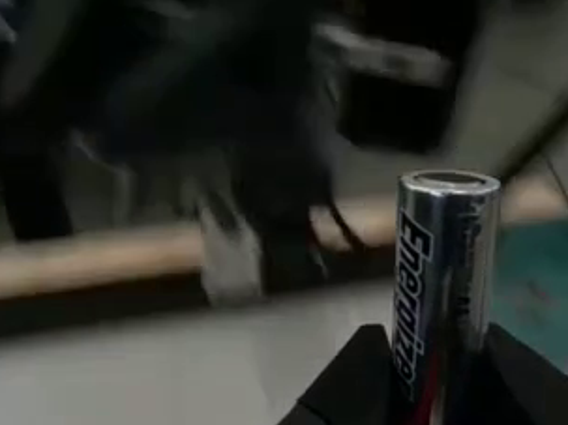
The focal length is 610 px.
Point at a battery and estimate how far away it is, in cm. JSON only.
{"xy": [447, 227], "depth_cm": 7.7}
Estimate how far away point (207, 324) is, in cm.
55.5
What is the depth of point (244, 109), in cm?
17.4
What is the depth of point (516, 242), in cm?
56.2
